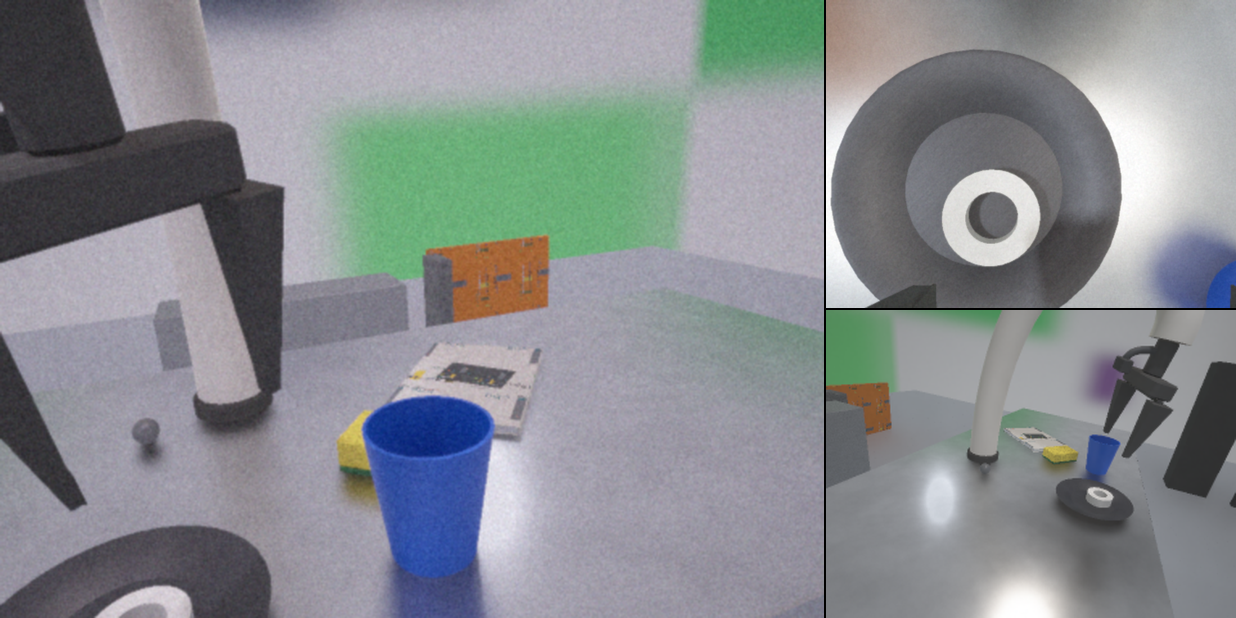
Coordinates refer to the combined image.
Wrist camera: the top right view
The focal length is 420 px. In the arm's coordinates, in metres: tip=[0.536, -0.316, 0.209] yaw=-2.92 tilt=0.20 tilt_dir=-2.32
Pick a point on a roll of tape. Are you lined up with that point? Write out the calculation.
Roll of tape: pixel (981, 245)
Spot straight below the gripper: (1051, 242)
Error right in the image ~ -0.044 m
Error up in the image ~ 0.002 m
Image right, in the arm's axes = (cos(yaw), sin(yaw)) = (cos(-2.92), sin(-2.92)) = (-0.976, -0.220)
Image up, in the arm's axes = (-sin(yaw), cos(yaw)) = (0.220, -0.976)
Move = error right * image right + error up * image up = -0.044 * (-0.976, -0.220) + 0.002 * (0.220, -0.976) = (0.043, 0.008) m
Target = tip + move = (0.536, -0.316) + (0.043, 0.008) = (0.579, -0.308) m
Distance to move = sqrt(0.043**2 + 0.008**2) = 0.044 m
Lined up (within 0.02 m)? 0.044 >= 0.02, so no
